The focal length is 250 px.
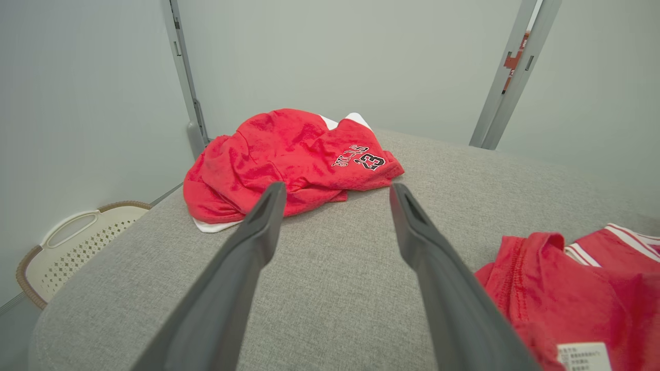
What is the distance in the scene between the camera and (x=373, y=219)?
10.42 inches

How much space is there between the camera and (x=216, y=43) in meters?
0.780

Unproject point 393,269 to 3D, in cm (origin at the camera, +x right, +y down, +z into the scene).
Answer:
(5.7, 8.0, 21.8)

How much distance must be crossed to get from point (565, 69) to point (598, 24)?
105 mm

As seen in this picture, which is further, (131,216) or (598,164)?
(598,164)

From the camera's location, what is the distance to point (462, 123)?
0.703 meters

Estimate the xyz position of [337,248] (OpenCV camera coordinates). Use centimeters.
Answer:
(0.9, 6.6, 23.5)

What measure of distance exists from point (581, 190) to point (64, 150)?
0.859m

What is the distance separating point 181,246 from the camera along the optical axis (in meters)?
0.237

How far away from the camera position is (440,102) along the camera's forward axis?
69.2cm

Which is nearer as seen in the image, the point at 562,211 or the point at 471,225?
the point at 471,225

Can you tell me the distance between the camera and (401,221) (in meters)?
0.090

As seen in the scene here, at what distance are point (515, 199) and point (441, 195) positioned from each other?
0.092 m

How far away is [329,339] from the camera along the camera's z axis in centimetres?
17.8

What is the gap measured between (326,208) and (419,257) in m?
0.200

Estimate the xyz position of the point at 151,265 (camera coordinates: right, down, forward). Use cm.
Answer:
(-15.9, 7.8, 22.2)

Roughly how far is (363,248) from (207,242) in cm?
14.9

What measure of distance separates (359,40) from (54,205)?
2.532 ft

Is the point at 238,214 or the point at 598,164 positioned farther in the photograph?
the point at 598,164

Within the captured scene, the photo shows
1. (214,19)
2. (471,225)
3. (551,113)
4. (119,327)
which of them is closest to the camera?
(119,327)

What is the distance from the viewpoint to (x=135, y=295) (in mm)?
200

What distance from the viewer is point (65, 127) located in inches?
17.66

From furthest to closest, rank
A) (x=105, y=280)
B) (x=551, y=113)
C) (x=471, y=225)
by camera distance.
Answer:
(x=551, y=113), (x=471, y=225), (x=105, y=280)
